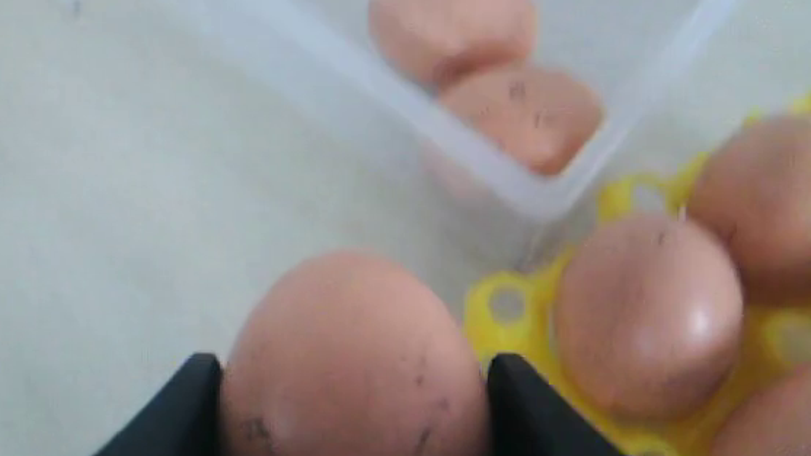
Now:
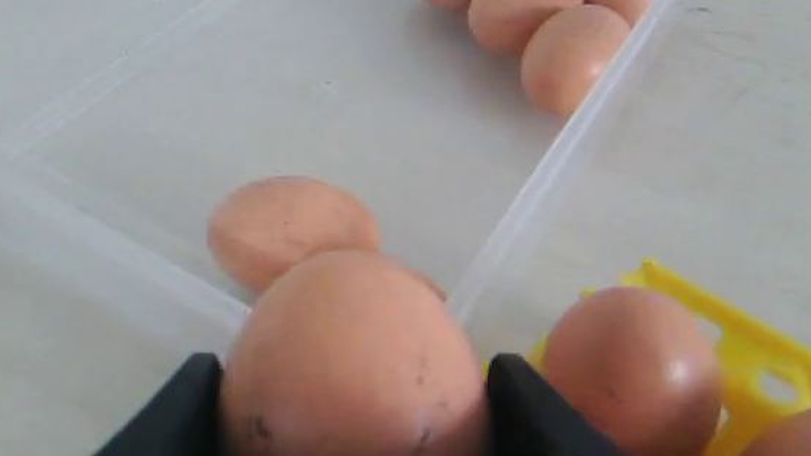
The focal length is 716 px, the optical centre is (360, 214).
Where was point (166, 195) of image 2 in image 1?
out of view
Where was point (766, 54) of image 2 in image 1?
out of view
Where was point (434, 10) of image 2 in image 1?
out of view
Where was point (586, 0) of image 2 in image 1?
out of view
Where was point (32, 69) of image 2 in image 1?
out of view
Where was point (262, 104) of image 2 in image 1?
out of view
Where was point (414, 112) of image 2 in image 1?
out of view
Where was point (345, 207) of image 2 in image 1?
out of view
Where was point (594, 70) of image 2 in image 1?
out of view
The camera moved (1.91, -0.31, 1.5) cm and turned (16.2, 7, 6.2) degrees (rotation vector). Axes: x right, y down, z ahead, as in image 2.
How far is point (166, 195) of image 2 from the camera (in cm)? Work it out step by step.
In image 1: out of view, so can't triangulate
Depth by eye ≈ 30.9 cm
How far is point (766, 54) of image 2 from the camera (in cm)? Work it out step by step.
In image 1: out of view, so can't triangulate
Depth by eye ≈ 35.8 cm
